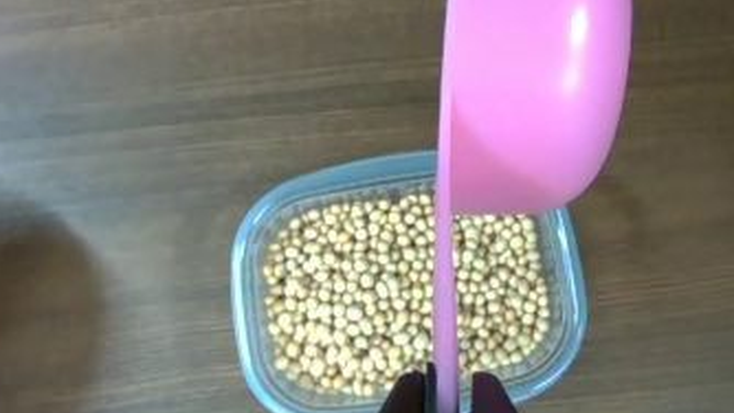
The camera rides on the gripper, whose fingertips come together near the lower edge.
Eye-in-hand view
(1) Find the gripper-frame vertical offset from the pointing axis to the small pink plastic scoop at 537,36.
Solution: Up 4.0 centimeters
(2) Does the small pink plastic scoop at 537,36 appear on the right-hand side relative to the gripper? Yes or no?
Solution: Yes
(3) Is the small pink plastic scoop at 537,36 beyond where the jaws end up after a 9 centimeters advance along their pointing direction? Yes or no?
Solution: No
